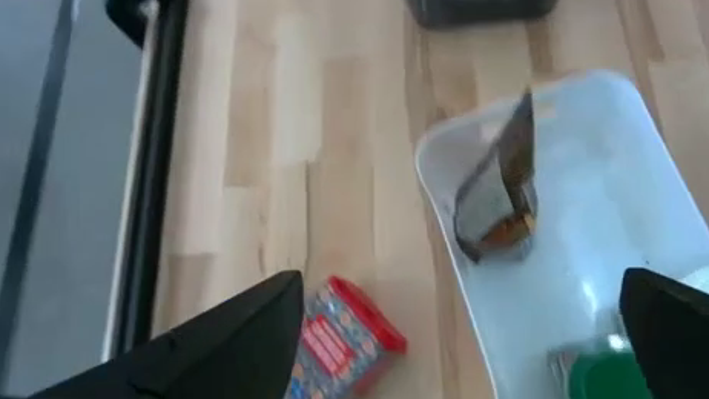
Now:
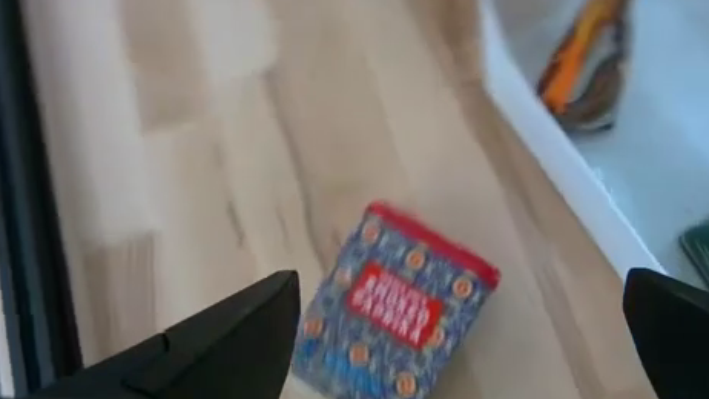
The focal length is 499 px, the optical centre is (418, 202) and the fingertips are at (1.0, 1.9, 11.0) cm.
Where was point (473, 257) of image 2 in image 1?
[383, 326]
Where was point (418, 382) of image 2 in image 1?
[324, 397]
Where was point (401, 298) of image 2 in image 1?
[330, 341]
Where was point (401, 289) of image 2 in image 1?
[332, 335]
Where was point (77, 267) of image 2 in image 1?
[164, 267]
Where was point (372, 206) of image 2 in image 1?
[330, 278]
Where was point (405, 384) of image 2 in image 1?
[317, 396]
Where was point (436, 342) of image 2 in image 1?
[342, 376]
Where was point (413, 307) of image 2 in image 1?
[336, 349]
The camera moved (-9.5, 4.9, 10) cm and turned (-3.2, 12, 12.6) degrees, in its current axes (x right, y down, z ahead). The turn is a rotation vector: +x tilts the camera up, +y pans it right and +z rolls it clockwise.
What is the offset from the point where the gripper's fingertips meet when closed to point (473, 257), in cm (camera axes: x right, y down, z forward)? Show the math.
In image 1: (383, 326)
Lens distortion: small
With the camera's turn undone = (383, 326) rotated by (3.2, -12, -12.6) degrees = (303, 317)
Disparity in x = 303 − 473 = -170 px
Pixels from centre = 303 − 418 = -115 px
Depth = (focal length × move right − pixels from centre × move ahead) / disparity = (499 × (-9.5) − (-115) × 10) / (-170) = (-4740.5 − (-1150)) / (-170) = -3590.5 / (-170) = 21.1 cm
Right of the camera = (x − centre x) × depth / focal length = (473 − 418) × 21.1 / 499 = 2.3 cm
Down from the camera = (y − centre y) × depth / focal length = (257 − 202) × 21.1 / 499 = 2.3 cm
From the fingertips = (right, down, depth) − fingertips = (2.3, 2.3, 21.1) − (1.0, 1.9, 11.0) = (1.3, 0.4, 10.1) cm
Between the fingers? no
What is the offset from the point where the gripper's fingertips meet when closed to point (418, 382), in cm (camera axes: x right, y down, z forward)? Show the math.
In image 1: (324, 397)
Lens distortion: small
With the camera's turn undone = (324, 397) rotated by (3.2, -12, -12.6) degrees = (259, 403)
Disparity in x = 259 − 418 = -159 px
Pixels from centre = 259 − 418 = -159 px
Depth = (focal length × move right − pixels from centre × move ahead) / disparity = (499 × (-9.5) − (-159) × 10) / (-159) = (-4740.5 − (-1590)) / (-159) = -3150.5 / (-159) = 19.8 cm
Right of the camera = (x − centre x) × depth / focal length = (418 − 418) × 19.8 / 499 = 0.0 cm
Down from the camera = (y − centre y) × depth / focal length = (382 − 202) × 19.8 / 499 = 7.1 cm
From the fingertips = (right, down, depth) − fingertips = (0.0, 7.1, 19.8) − (1.0, 1.9, 11.0) = (-1.0, 5.2, 8.8) cm
Between the fingers? no
